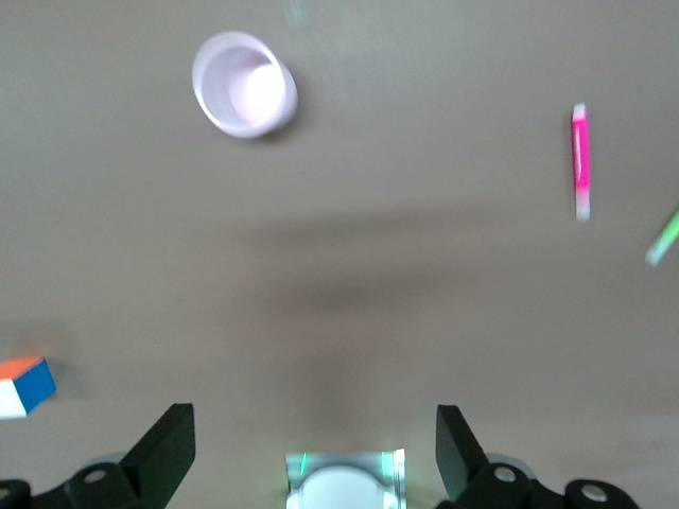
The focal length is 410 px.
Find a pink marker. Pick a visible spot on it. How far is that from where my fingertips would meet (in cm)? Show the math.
Where the fingertips would meet: pixel (317, 414), depth ≈ 16.4 cm
Pink marker: pixel (579, 161), depth ≈ 50.1 cm
Ahead = object depth - fingertip depth = 50.1 - 16.4 = 33.7 cm
Right of the fingertips ≈ 30.1 cm
Down from the fingertips ≈ -18.2 cm
Distance = sqrt(ahead^2 + right^2 + down^2) = sqrt(33.7^2 + 30.1^2 + (-18.2)^2) = 48.7 cm
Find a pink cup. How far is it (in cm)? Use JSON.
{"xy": [244, 85], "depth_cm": 48.5}
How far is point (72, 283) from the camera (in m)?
0.584
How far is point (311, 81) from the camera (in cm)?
48.5
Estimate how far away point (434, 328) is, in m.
0.587
